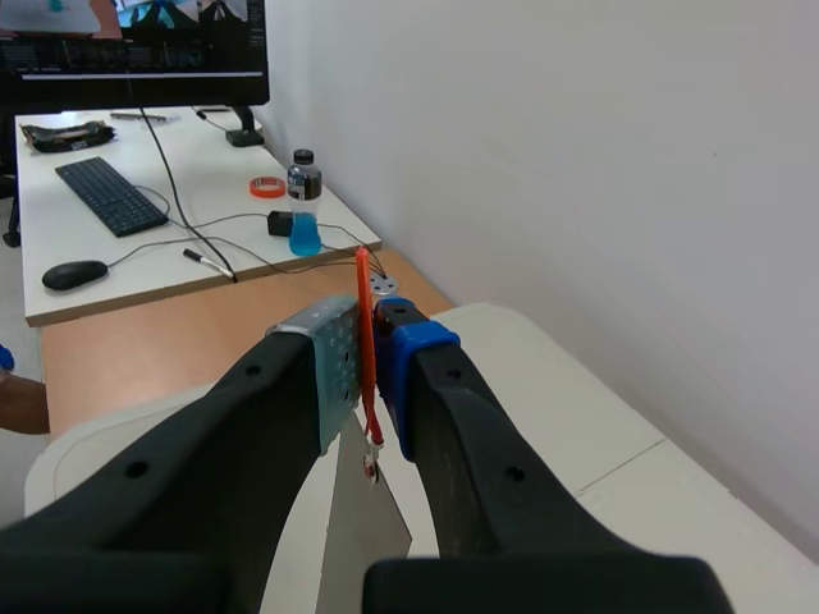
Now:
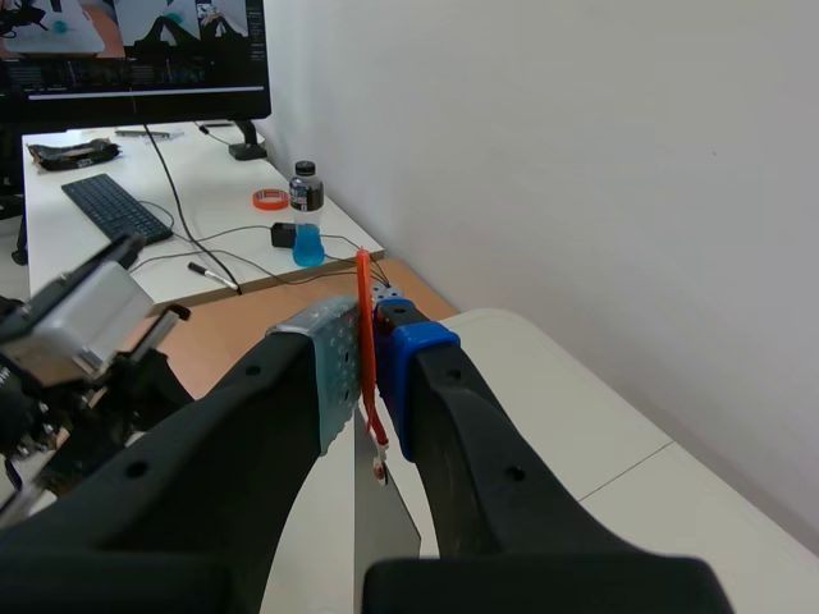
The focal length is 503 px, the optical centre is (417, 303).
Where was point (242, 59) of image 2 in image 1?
[241, 44]
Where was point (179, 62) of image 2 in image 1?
[177, 45]
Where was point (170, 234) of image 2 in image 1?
[166, 220]
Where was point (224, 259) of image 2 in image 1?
[220, 246]
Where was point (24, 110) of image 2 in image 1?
[18, 90]
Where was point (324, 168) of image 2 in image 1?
[322, 156]
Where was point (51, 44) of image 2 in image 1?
[46, 23]
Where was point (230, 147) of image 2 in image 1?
[228, 133]
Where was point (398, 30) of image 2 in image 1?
[400, 19]
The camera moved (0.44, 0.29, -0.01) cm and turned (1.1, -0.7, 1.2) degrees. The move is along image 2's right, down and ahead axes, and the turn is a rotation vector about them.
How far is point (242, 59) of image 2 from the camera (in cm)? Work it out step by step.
Match in image 1: (241, 44)
Lens distortion: small
With the camera's turn undone = (241, 44) rotated by (-1.1, 0.7, -1.2) degrees = (244, 61)
Parallax in x = 244 - 242 = 2 px, too small to triangulate
Estimated depth ~ 122.3 cm
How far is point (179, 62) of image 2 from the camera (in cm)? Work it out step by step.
Match in image 1: (177, 45)
Lens distortion: small
With the camera's turn undone = (177, 45) rotated by (-1.1, 0.7, -1.2) degrees = (182, 63)
Parallax in x = 182 - 179 = 3 px, too small to triangulate
Estimated depth ~ 116.4 cm
